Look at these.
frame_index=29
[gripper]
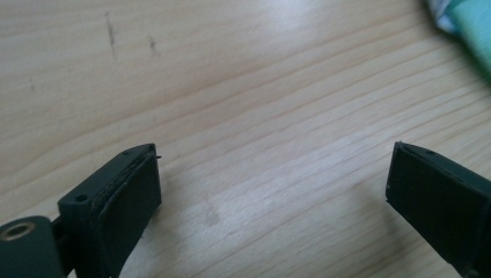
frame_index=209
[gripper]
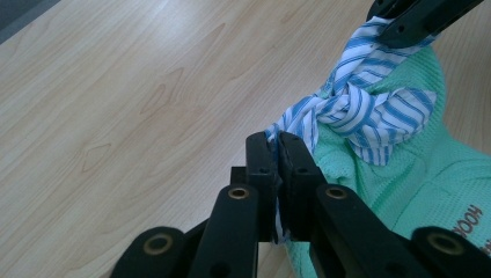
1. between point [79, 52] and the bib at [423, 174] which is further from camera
Point [79, 52].
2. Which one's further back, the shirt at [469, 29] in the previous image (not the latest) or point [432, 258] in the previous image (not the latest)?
The shirt at [469, 29] in the previous image (not the latest).
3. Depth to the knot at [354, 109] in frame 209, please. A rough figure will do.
0.10 m.
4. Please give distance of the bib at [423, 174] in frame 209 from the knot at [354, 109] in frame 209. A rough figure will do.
0.14 m.
